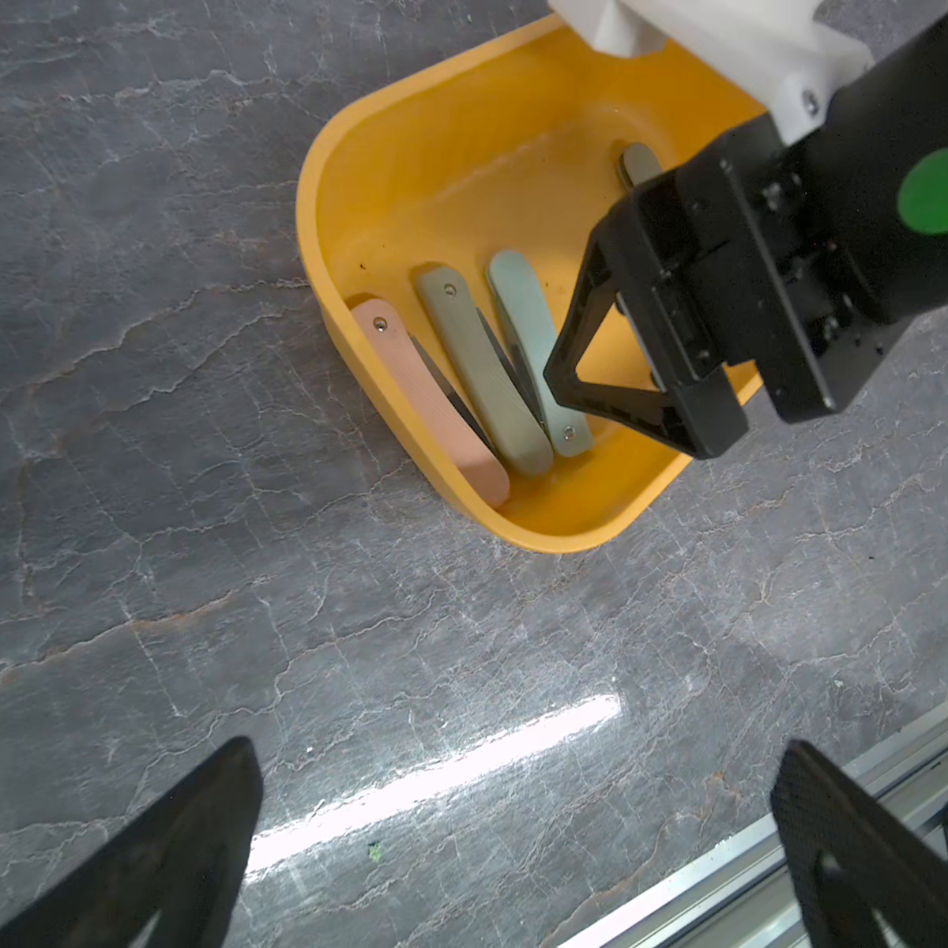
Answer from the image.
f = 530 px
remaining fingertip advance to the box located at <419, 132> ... 17.7 centimeters
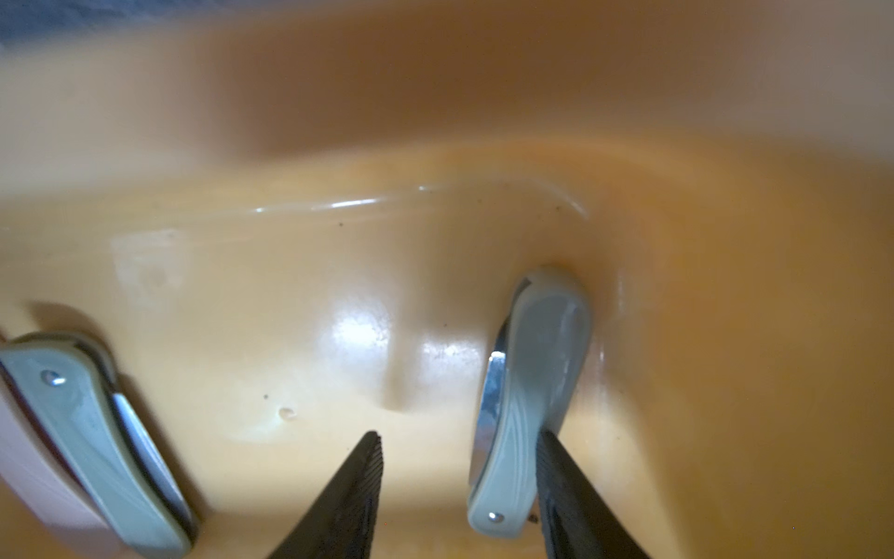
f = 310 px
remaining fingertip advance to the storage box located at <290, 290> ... 1.5 centimeters
